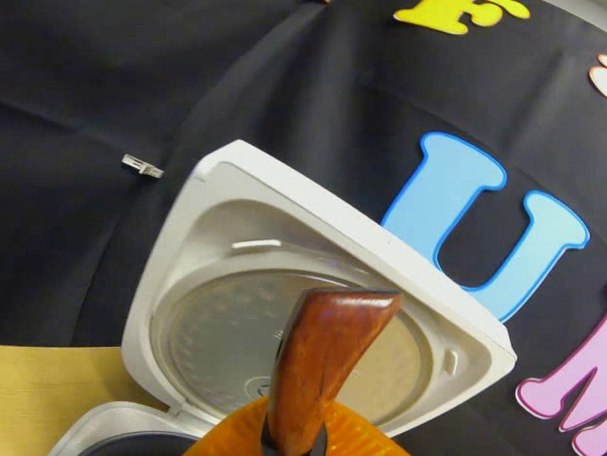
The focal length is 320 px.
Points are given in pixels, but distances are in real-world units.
<question>How far is point <139, 136> from point <489, 417>? No need to be exact.</question>
<answer>880 millimetres</answer>
<question>How far is point <347, 334> from point <334, 422>? No need to be exact.</question>
<answer>52 millimetres</answer>
<question>How far is point <344, 356> from point <288, 404>? No need to be exact.</question>
<answer>27 millimetres</answer>
<question>Is it the case that point <394, 122> is closer to the camera than point <344, 356>? Yes or no?</question>
<answer>no</answer>
<question>Estimate the camera's range to point <334, 422>. No need to be exact.</question>
<answer>96 millimetres</answer>
<question>What's the range from the camera to point <288, 404>? No need to be exact.</question>
<answer>84 millimetres</answer>
<question>Please report the distance between the lens and point <489, 417>. No need to be exact.</question>
<answer>349 millimetres</answer>
